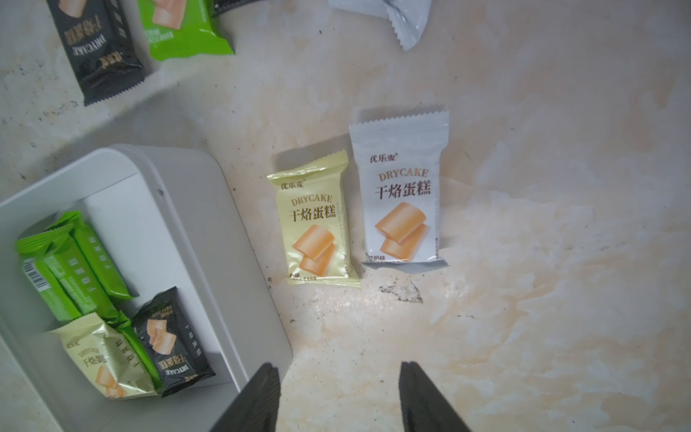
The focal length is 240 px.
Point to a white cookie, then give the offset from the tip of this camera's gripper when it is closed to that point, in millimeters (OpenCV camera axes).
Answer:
(401, 198), offset (35, -65, 47)

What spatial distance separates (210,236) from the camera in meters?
0.152

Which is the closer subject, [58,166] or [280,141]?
[280,141]

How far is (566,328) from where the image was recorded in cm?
15.5

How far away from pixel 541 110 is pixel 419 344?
155mm

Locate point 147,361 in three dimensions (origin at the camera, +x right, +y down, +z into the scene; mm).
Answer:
(-168, 111, 211)

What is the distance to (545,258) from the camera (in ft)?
0.483

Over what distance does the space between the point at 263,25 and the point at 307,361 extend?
0.743ft

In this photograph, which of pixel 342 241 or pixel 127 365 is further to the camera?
pixel 127 365

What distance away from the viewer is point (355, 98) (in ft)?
0.482

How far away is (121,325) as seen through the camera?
0.207 metres

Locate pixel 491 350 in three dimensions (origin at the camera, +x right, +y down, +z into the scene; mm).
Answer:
(105, 81, 168)

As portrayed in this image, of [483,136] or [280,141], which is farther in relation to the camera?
[280,141]

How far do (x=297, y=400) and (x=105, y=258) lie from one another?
201mm

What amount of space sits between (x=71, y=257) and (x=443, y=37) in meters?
0.297

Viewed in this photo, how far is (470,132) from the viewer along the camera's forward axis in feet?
0.457

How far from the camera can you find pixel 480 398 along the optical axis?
0.179 meters

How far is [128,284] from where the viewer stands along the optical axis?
0.215 meters
